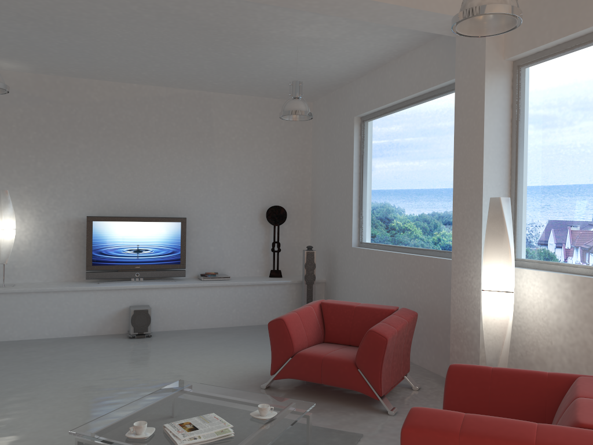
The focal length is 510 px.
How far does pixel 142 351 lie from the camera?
6014mm

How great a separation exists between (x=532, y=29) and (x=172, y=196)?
208 inches

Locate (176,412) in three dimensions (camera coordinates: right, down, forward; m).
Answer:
(-0.79, 1.26, 3.40)

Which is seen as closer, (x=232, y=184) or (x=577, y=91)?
(x=577, y=91)

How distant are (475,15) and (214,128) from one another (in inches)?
221

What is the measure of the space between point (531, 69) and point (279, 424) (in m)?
3.51

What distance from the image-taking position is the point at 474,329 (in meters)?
4.50

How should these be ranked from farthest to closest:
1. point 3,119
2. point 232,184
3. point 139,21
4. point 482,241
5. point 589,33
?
1. point 232,184
2. point 3,119
3. point 139,21
4. point 482,241
5. point 589,33

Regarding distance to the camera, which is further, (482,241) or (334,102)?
(334,102)

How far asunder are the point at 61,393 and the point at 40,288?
2.33 m

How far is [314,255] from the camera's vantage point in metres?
7.51

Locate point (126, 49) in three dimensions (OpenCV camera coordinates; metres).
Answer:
(-1.96, -1.99, 5.92)

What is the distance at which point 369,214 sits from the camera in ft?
22.7

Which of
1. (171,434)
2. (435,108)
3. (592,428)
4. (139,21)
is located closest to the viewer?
(592,428)

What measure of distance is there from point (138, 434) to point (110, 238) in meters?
4.58

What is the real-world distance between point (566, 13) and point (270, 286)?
5135 mm

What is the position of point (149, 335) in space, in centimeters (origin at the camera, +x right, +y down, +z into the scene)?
(-192, 147, 670)

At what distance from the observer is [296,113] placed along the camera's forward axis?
5538mm

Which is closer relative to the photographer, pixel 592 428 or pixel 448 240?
pixel 592 428

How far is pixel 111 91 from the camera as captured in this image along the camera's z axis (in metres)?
7.36

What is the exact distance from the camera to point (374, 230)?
6791 millimetres

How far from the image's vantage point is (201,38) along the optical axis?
551cm

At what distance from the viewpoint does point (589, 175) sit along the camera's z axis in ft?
12.6
